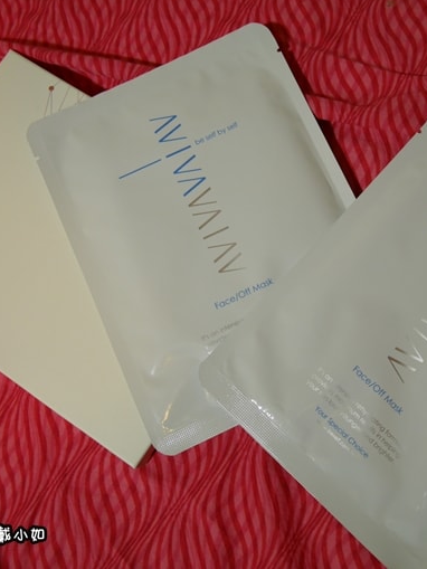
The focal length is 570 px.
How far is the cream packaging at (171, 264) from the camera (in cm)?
27.3
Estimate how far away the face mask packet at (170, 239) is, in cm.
27.3
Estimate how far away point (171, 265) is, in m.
0.268
